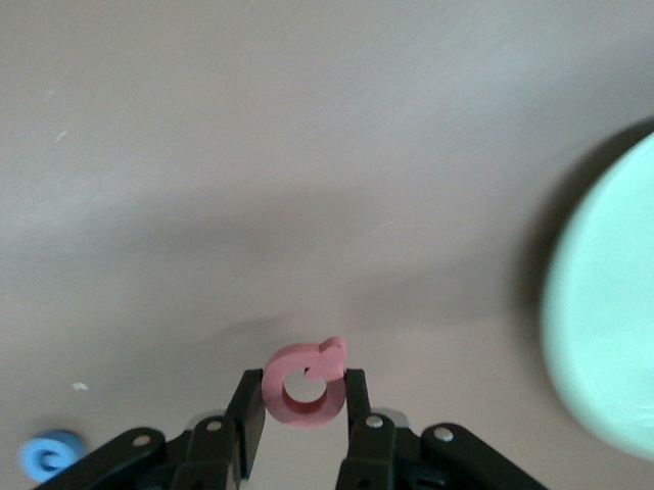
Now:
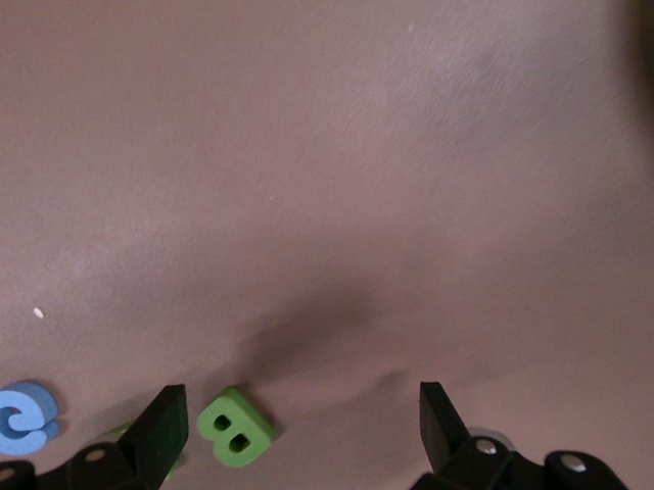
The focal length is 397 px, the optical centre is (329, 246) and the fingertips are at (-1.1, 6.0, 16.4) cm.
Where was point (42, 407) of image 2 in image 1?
[74, 450]
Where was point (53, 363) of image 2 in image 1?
[82, 417]
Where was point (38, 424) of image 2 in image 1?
[68, 462]
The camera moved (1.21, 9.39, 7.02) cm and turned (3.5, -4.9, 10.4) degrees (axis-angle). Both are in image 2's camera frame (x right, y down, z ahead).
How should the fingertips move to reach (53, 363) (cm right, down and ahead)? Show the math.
Match in image 1: (82, 417)
Lens distortion: small
Without the rotation = (82, 417) rotated by (-3.5, 4.9, -10.4) degrees = (156, 477)
Shift in y = 477 - 363 = 114 px
Pixels from centre = 477 - 246 = 231 px
Depth = (focal length * move down - pixels from centre * move ahead) / shift = (397 * 9.39 - 231 * 7.02) / 114 = (3727.83 - 1621.62) / 114 = 2106.21 / 114 = 18.5 cm
Right of the camera ~ -13.0 cm
Down from the camera ~ 5.6 cm
Offset = (right, down, depth) - fingertips = (-13.0, 5.6, 18.5) - (-1.1, 6.0, 16.4) = (-11.9, -0.4, 2.1) cm
Would closing now pinch that exact spot? no
